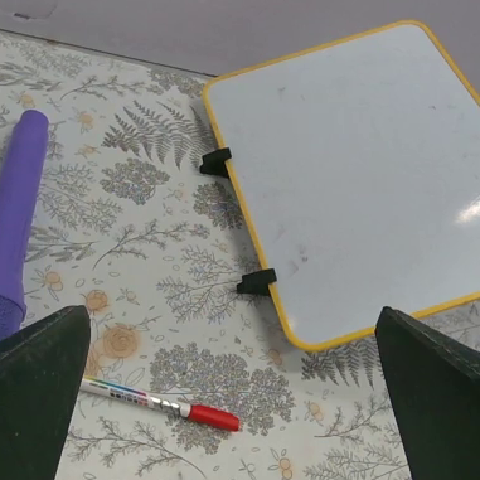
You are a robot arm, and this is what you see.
Sideways, where's the whiteboard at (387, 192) compared to the fingertips? 14.5 centimeters right.
Measure the gap from the fingertips to the floral cloth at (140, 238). 31.8 centimeters.
Does the marker lie left or right of the jaws? Left.
In the approach direction, what's the distance between the fingertips and the whiteboard? 27.8 centimeters.
Forward gap along the gripper's pointing direction between gripper tips and the marker? 6.7 centimeters.
